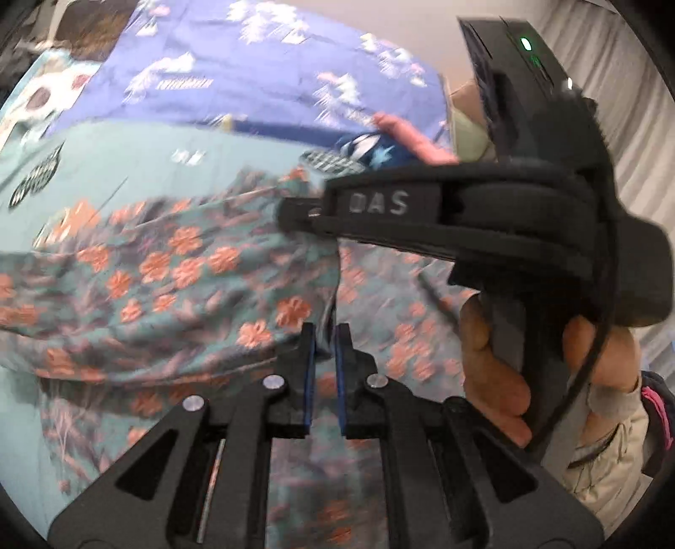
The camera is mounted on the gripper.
(1) How far into the scene is the blue tree-print quilt located at (262,76), counting from the camera? A rough figure will do. Don't use digits.
Solution: Six hundred thirty millimetres.
(2) How far into the scene is the teal garment located at (169,275), counting from the camera? A rough figure will do. Don't use digits.
Solution: One hundred fifty-nine millimetres.
(3) How far into the scene is point (273,126), counting from the camera? A rough figure will do. Don't use digits.
Solution: Five hundred fifty-seven millimetres.
(4) How far into the scene is the teal sheet located at (148,156), counting from the camera? A rough figure will do. Don't use digits.
Solution: Two hundred sixty-two millimetres.
(5) How far into the scene is point (279,406), counting from the camera? A rough figure will do. Don't use digits.
Solution: Sixty-eight millimetres.
(6) How far into the scene is point (344,368), counting from the camera? A rough figure will do. Don't use digits.
Solution: Eighty-six millimetres.
(7) Depth of point (469,109) from the viewer? A rough figure will do. Don't use digits.
Solution: One thousand fifty-seven millimetres.
(8) Work out how far point (211,88) is from the camera's viewpoint. A rough figure will do. Don't use digits.
Solution: Five hundred forty millimetres.
